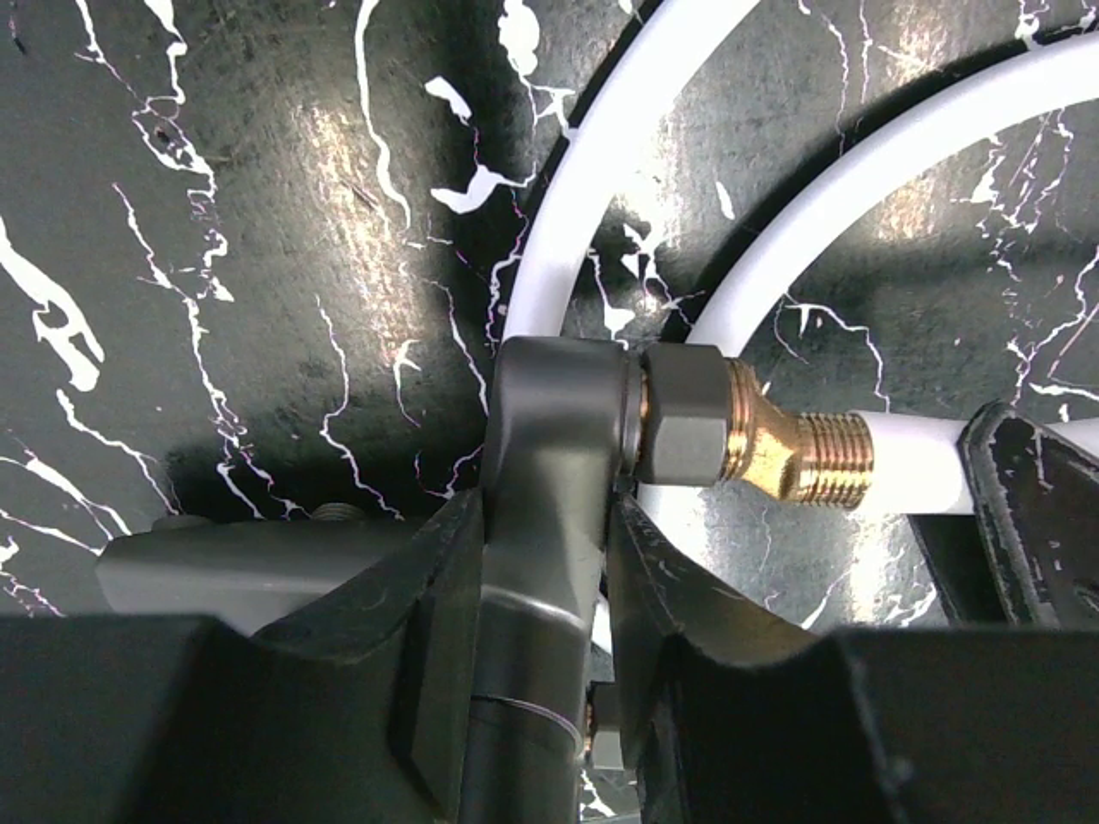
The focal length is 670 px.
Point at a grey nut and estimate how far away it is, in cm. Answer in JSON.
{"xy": [684, 436], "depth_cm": 12.3}
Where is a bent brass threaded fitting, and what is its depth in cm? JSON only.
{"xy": [807, 459], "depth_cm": 13.2}
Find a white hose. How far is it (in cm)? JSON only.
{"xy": [680, 35], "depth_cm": 13.3}
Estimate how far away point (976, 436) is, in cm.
13.6
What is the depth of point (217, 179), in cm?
15.0
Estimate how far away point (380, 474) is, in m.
0.20
